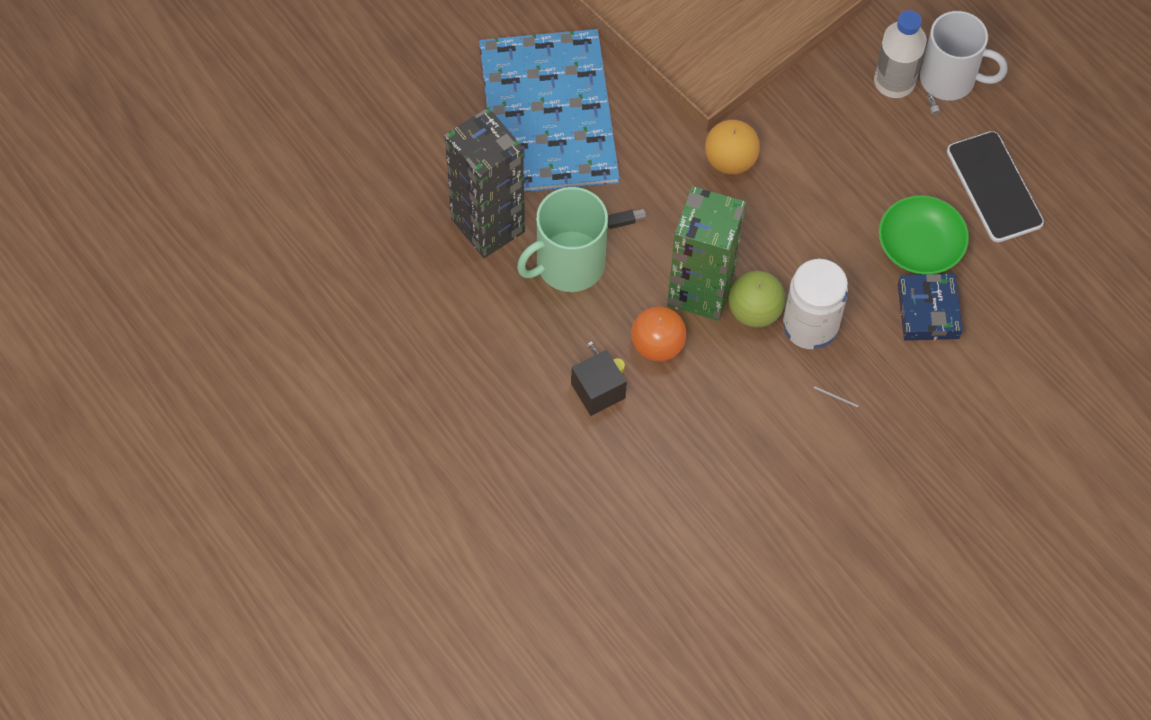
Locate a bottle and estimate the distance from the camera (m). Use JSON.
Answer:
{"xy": [900, 56], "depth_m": 3.058}

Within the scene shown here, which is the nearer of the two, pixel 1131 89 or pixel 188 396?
pixel 188 396

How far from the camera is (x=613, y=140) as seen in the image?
309.9 cm

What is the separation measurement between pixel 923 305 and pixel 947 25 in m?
0.403

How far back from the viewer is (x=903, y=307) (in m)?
2.984

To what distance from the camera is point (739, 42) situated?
3.180 metres

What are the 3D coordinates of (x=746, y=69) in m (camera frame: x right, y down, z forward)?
(0.233, -0.394, 3.161)

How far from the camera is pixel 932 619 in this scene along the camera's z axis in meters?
2.824

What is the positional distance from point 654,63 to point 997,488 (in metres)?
0.750

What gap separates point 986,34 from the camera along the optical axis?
3.073m

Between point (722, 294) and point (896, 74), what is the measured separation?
41.8 cm

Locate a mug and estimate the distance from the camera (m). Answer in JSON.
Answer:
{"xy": [957, 56], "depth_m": 3.173}

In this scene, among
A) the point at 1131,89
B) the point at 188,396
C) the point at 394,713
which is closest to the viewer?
the point at 394,713

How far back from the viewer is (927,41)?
125.51 inches

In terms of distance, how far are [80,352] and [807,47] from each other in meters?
1.050

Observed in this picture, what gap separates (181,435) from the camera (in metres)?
2.919

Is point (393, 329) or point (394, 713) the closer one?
point (394, 713)

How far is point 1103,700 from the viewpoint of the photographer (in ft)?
9.125

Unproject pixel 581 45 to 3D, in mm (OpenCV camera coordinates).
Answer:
(8, -427, 3165)
